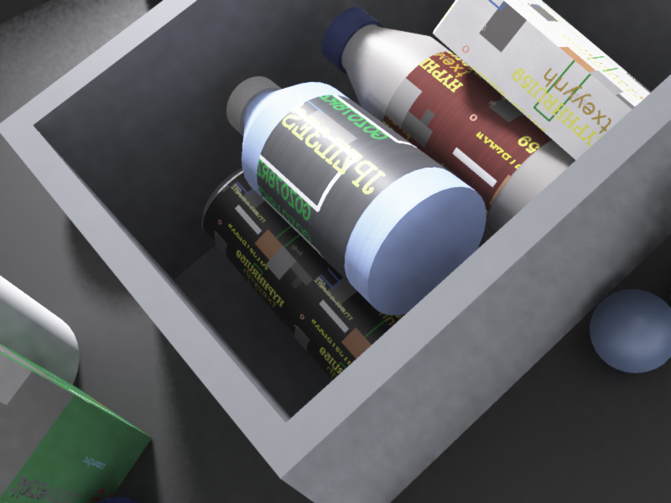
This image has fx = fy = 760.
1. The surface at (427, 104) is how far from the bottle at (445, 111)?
0.9 cm
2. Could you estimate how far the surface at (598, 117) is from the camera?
30.0 cm
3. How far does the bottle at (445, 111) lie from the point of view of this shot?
33.1 cm
